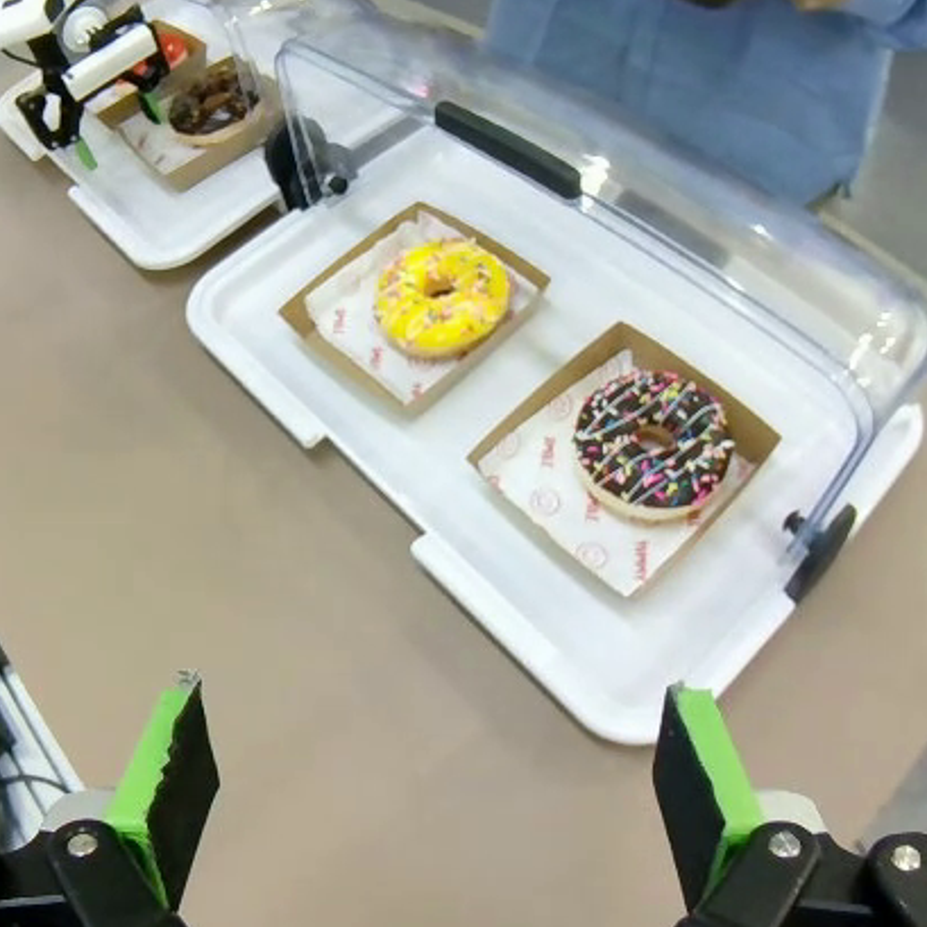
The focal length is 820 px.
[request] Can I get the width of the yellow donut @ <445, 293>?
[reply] 9.0 cm
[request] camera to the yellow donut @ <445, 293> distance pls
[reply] Depth: 55.2 cm.
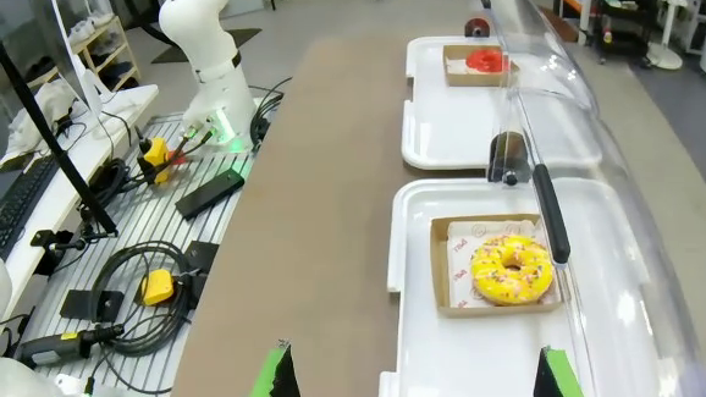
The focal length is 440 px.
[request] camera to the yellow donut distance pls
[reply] Depth: 45.9 cm.
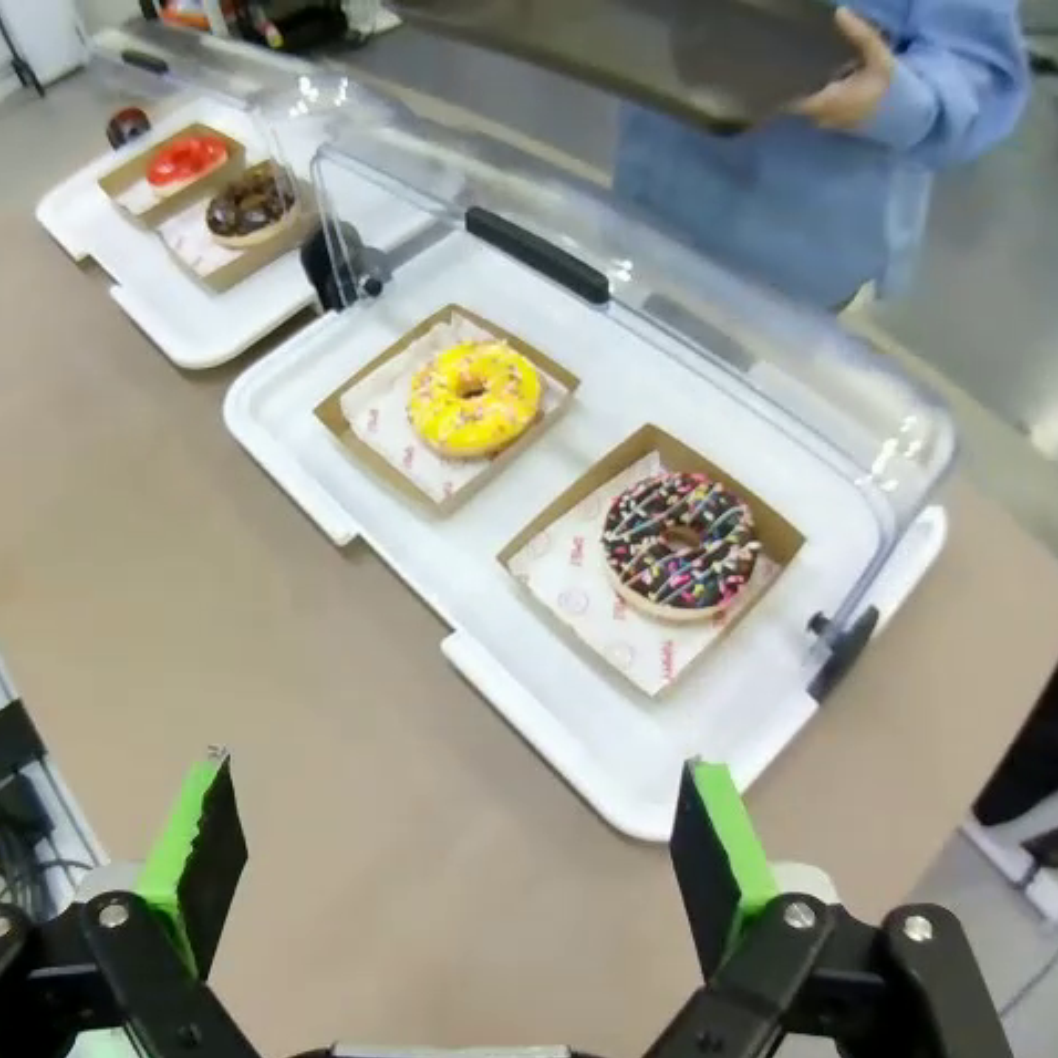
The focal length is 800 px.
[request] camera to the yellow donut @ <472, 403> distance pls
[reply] Depth: 53.0 cm.
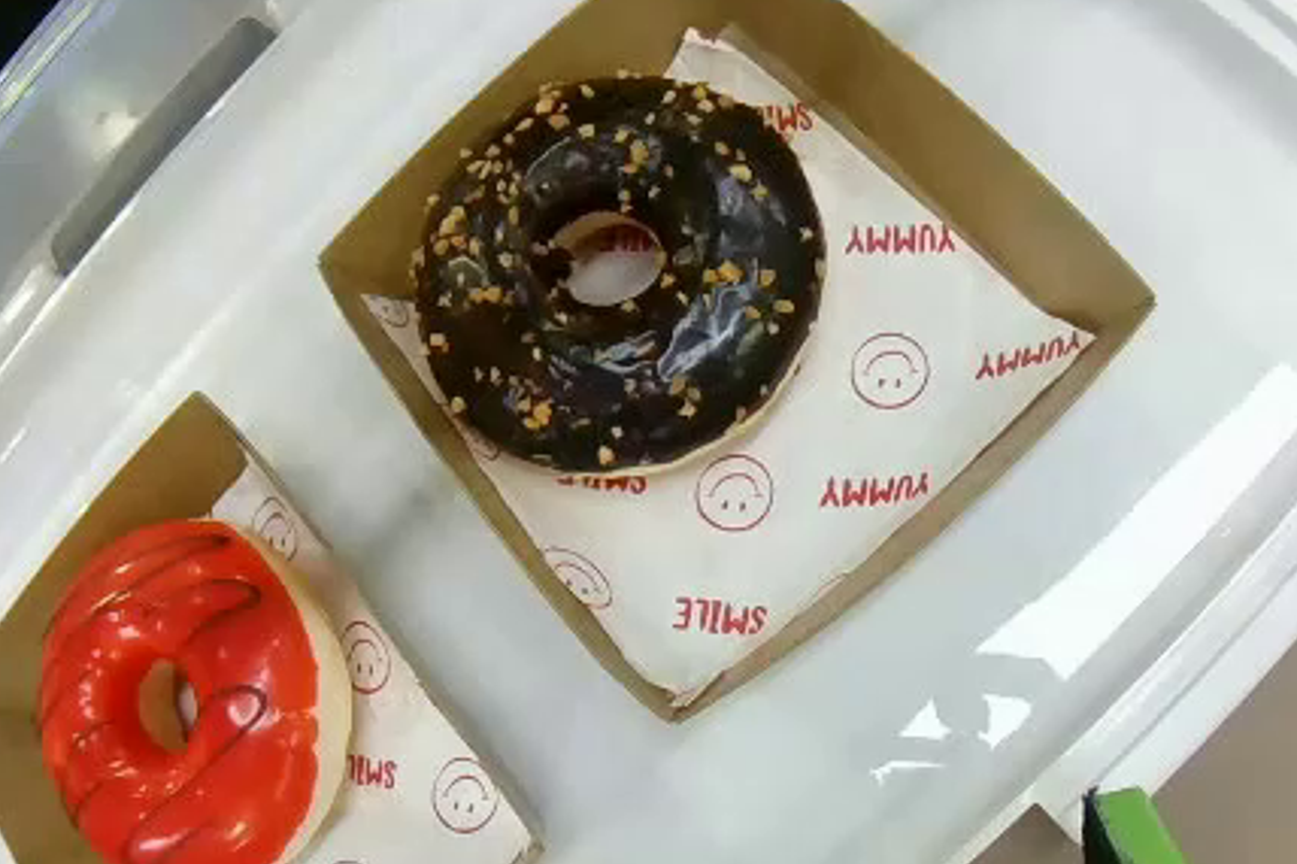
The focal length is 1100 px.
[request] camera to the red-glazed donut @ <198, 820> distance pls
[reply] Depth: 23.6 cm.
